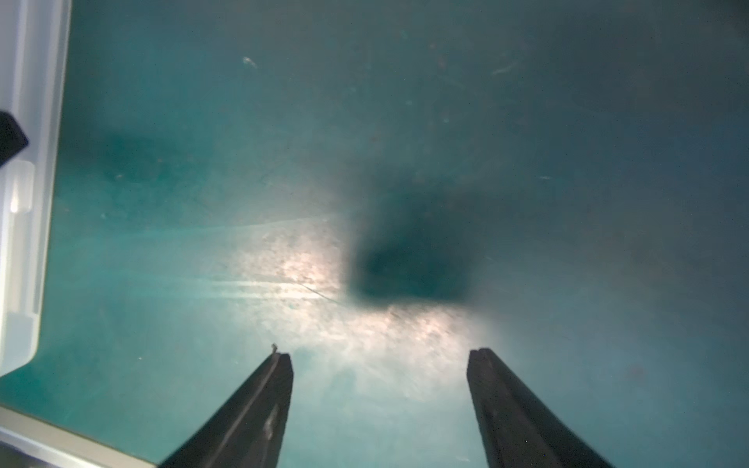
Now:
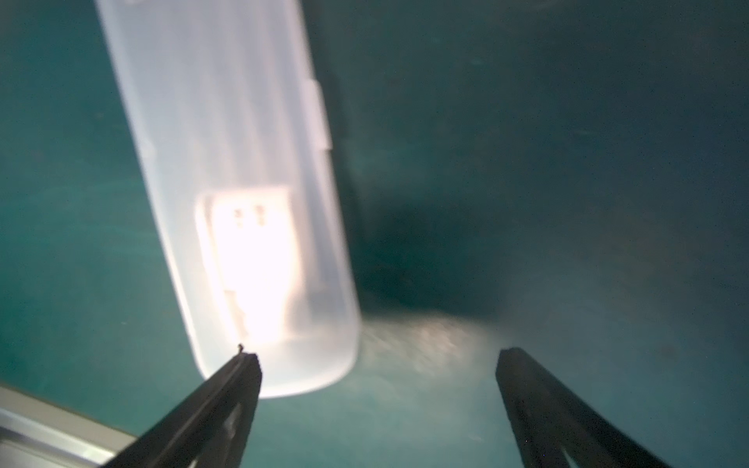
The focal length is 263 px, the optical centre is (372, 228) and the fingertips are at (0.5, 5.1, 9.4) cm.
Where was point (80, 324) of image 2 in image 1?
[102, 360]
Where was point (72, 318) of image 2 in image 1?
[95, 355]
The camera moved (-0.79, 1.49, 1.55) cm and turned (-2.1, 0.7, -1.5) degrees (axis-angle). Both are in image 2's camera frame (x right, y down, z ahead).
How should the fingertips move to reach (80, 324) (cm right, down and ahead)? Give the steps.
Same point in image 1: (102, 360)
Lens distortion: small, but non-square pixels can throw off triangulation
Depth ≈ 13.7 cm
Right of the camera ≈ -15.3 cm
Down from the camera ≈ 4.7 cm
From the fingertips = (right, down, depth) - fingertips = (-15.3, 4.7, 13.7) - (0.5, 5.1, 9.4) = (-15.8, -0.4, 4.3) cm
Between the fingers? no
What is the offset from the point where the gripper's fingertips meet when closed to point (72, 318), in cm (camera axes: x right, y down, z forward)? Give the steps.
Same point in image 1: (95, 355)
Lens distortion: small, but non-square pixels can throw off triangulation
Depth ≈ 13.7 cm
Right of the camera ≈ -15.7 cm
Down from the camera ≈ 4.4 cm
From the fingertips = (right, down, depth) - fingertips = (-15.7, 4.4, 13.7) - (0.5, 5.1, 9.4) = (-16.2, -0.7, 4.3) cm
Between the fingers? no
